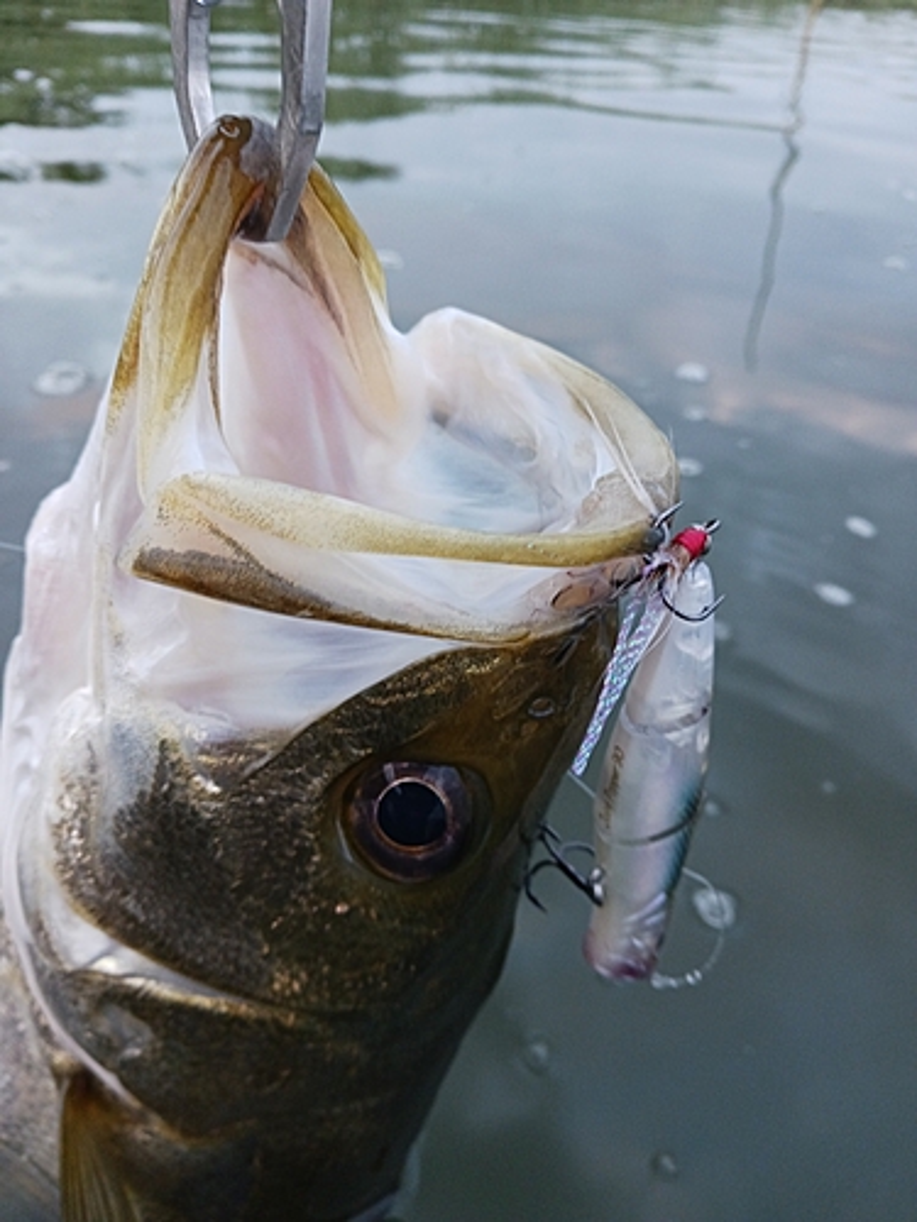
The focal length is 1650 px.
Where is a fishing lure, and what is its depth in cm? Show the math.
Pixel: (651, 753)
Edges: (617, 978), (690, 529)
Apparent size = sqrt((690 - 617)**2 + (978 - 529)**2) = 455 px
True size ~ 8.3 cm
Depth = focal length * true size / apparent size = 1650 * 8.3 / 455 = 30.1 cm
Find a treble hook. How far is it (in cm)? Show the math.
Pixel: (563, 866)
Edges: (536, 839), (602, 900)
Apparent size = sqrt((602 - 536)**2 + (900 - 839)**2) = 90 px
True size ~ 1.8 cm
Depth = focal length * true size / apparent size = 1650 * 1.8 / 90 = 33.0 cm
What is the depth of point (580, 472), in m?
0.290
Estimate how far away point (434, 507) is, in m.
0.305
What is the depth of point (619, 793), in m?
0.307
